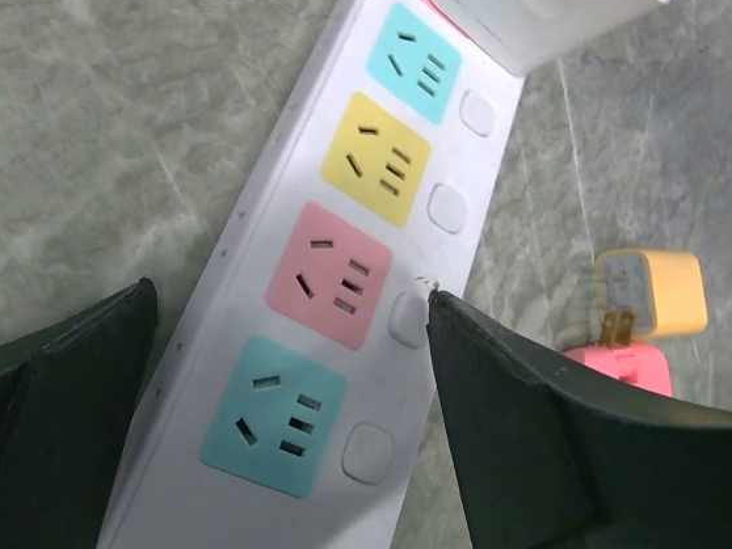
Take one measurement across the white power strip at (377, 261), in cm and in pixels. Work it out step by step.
True size ≈ 8.0 cm
Edges: (230, 218), (463, 286)
Size in pixels = √((463 − 230)² + (286 − 218)²) = 243 px
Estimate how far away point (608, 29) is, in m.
0.17
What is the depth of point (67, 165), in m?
0.15
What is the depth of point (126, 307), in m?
0.13
